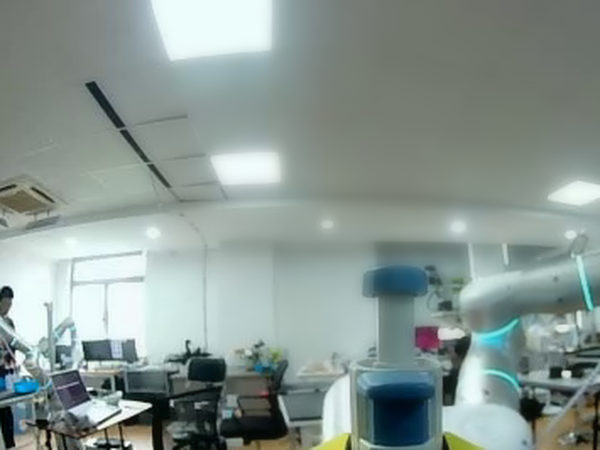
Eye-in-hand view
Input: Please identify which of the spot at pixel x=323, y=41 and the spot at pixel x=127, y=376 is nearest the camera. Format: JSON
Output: {"result": "spot at pixel x=323, y=41"}
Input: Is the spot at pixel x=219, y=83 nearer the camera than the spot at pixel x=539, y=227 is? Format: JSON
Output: {"result": true}
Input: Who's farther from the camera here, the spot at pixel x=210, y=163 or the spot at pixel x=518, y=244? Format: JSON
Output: {"result": "spot at pixel x=518, y=244"}
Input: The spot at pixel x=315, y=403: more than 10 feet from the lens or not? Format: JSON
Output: {"result": false}
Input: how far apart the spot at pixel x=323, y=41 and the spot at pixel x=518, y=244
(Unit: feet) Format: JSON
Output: {"result_ft": 18.1}
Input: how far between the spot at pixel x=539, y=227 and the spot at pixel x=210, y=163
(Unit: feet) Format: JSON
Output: {"result_ft": 15.2}
